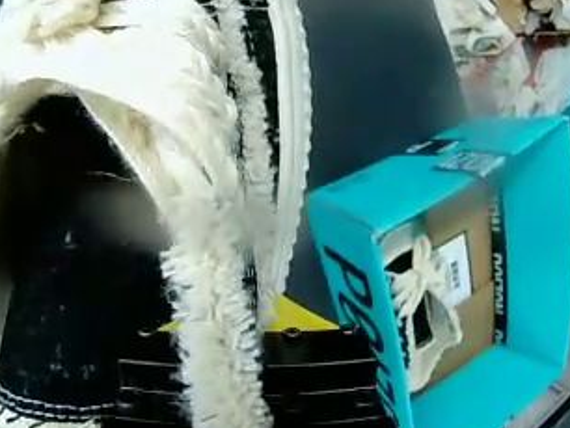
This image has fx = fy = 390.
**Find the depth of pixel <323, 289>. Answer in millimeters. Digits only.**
470

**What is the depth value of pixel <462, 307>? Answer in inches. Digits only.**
21.9

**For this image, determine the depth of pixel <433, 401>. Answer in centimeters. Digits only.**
54.1

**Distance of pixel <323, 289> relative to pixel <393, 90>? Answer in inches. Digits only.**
10.0

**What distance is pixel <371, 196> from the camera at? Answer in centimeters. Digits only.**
36.2

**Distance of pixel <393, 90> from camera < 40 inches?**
Yes.

